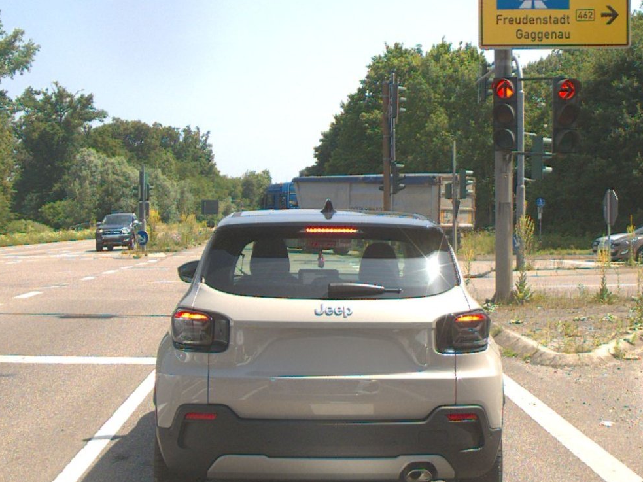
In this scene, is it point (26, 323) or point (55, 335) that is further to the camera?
point (26, 323)

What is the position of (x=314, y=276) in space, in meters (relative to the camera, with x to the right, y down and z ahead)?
(-0.05, 0.24, 7.36)

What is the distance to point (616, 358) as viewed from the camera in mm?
11341

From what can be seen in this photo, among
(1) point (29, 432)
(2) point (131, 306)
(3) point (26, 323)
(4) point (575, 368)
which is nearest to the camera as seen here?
(1) point (29, 432)

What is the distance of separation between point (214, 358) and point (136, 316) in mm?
11601

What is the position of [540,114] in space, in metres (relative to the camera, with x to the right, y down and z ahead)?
(14.11, -7.74, 67.81)

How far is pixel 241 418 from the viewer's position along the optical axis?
4.87 metres

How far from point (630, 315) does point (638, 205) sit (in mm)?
43619

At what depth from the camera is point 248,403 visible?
4.91 meters

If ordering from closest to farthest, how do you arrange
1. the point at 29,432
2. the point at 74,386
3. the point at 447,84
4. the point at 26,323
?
the point at 29,432 → the point at 74,386 → the point at 26,323 → the point at 447,84

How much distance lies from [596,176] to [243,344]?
52.5 m

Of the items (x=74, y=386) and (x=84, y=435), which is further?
(x=74, y=386)

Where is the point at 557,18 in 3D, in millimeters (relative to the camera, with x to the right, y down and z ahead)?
(3750, -3367, 16656)

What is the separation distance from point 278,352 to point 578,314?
10.9 m

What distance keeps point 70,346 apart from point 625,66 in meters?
48.3

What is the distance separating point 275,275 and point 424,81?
217 feet

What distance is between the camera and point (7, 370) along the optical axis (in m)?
10.4

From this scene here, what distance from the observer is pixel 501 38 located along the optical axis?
16676mm

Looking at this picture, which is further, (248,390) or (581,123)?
(581,123)

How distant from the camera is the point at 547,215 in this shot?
59.3 m

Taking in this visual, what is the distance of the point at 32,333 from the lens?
13704 millimetres

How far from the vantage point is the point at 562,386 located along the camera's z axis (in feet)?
31.9

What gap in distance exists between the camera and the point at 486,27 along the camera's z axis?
16.7 metres
